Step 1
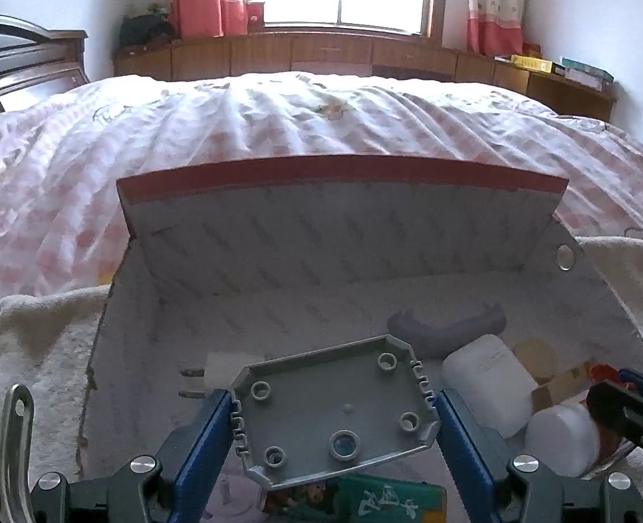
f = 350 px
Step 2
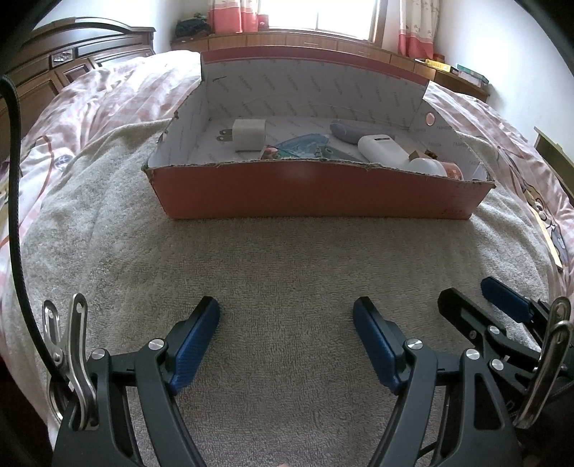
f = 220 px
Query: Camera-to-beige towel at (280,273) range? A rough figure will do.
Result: approximately 131 millimetres
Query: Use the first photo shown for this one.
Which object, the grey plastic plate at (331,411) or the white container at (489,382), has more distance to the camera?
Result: the white container
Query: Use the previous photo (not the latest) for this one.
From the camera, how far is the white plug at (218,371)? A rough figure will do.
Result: approximately 148 millimetres
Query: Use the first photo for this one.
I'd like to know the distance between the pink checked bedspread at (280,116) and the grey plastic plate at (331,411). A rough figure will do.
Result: approximately 369 millimetres
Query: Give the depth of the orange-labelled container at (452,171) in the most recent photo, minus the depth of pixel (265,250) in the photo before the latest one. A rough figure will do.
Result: -66 millimetres
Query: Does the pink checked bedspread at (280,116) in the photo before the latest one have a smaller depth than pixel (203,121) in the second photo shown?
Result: no
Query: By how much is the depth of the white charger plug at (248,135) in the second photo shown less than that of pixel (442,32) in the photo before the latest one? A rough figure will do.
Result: 2061 millimetres
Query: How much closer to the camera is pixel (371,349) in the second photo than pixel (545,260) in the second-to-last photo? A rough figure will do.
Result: 137 millimetres
